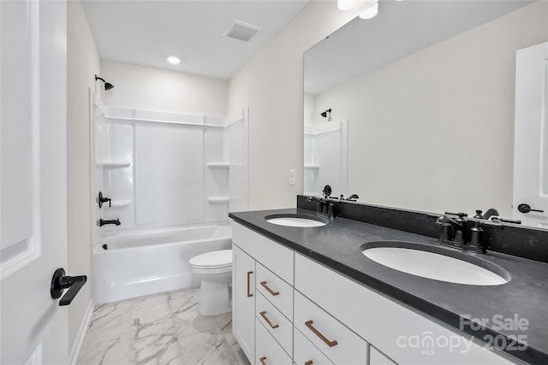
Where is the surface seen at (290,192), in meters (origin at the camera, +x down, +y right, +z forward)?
(0.09, 0.14, 2.21)

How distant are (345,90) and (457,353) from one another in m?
1.48

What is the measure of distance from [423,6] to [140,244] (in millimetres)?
3342

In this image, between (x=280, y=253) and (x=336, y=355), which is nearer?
(x=336, y=355)

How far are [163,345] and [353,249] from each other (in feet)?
5.19

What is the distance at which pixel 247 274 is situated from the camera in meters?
1.49

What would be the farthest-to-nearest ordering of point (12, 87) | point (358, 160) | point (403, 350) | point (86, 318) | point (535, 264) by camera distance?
point (86, 318)
point (358, 160)
point (535, 264)
point (403, 350)
point (12, 87)

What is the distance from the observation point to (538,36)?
35.1 inches

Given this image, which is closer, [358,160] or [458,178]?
[458,178]

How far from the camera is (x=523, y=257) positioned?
2.83ft

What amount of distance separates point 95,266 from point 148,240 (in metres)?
0.77

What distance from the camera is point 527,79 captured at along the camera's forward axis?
0.91 metres

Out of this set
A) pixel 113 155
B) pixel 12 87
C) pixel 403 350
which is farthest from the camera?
pixel 113 155

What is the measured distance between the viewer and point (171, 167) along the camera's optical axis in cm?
340

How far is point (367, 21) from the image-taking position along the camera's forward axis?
1.52 metres

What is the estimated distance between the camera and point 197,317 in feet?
6.97

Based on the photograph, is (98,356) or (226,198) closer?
(98,356)

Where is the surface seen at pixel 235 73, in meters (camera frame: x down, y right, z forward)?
(-1.40, -0.50, 3.33)

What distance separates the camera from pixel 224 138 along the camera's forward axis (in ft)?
12.0

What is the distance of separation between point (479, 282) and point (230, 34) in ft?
8.30

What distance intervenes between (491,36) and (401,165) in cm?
61

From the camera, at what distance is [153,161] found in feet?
10.8

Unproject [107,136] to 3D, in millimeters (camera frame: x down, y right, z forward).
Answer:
(-529, -1907, 2994)
